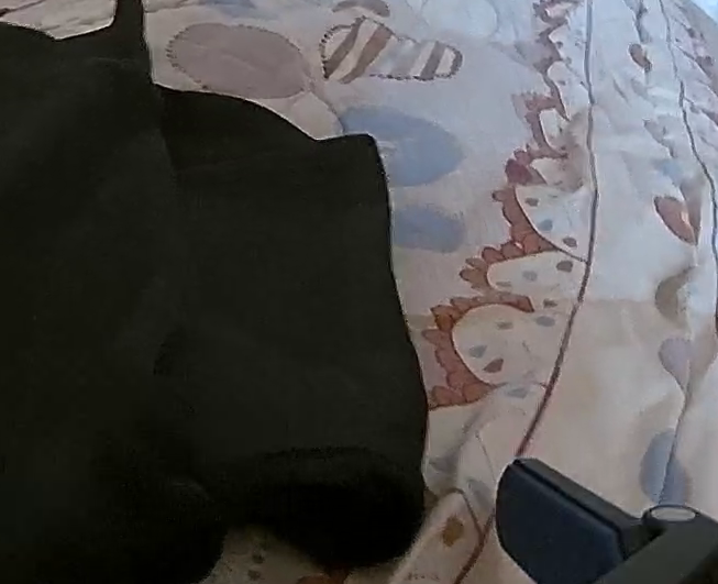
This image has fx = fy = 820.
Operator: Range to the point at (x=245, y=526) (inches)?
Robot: 6.1 inches.
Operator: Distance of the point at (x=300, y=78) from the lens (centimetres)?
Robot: 37.8 centimetres.
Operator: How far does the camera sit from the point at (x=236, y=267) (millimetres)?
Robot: 229 millimetres.
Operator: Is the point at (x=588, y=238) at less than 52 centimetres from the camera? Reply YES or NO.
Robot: YES.
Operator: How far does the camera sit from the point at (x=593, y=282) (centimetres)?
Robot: 27.1 centimetres.
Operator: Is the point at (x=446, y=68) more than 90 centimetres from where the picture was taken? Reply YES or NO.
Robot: NO.
